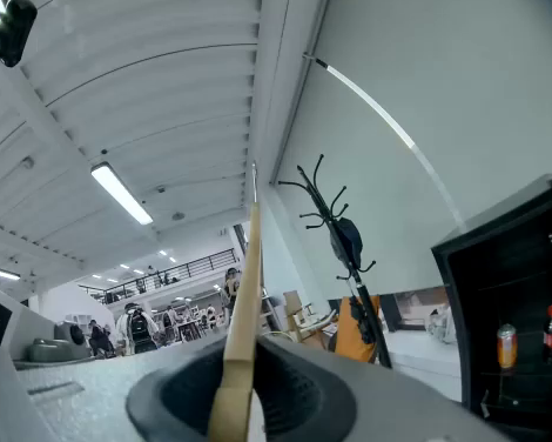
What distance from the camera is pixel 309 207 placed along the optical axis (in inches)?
80.61

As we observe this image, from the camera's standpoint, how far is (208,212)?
3.293m

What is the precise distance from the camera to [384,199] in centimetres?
113.4

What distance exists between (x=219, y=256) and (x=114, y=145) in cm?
311.2

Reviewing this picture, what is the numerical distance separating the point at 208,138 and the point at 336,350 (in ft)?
8.279

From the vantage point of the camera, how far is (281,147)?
214.3cm

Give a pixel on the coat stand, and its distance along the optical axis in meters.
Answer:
(334, 225), 0.971 meters

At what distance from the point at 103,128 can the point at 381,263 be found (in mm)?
2669

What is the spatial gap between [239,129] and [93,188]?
196.6cm

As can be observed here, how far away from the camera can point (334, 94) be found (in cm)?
121.9

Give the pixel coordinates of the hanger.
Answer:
(240, 326)

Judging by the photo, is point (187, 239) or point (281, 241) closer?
point (281, 241)

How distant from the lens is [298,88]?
1495 millimetres

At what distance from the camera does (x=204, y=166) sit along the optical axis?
2.283 metres

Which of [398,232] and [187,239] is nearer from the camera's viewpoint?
[398,232]

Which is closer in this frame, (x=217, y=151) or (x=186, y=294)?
(x=217, y=151)

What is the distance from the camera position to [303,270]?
232.2 centimetres

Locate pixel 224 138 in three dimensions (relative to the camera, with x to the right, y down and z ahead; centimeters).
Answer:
(-59.5, -103.3, 206.0)

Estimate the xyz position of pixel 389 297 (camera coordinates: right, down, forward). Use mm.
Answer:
(1024, 636, 1378)
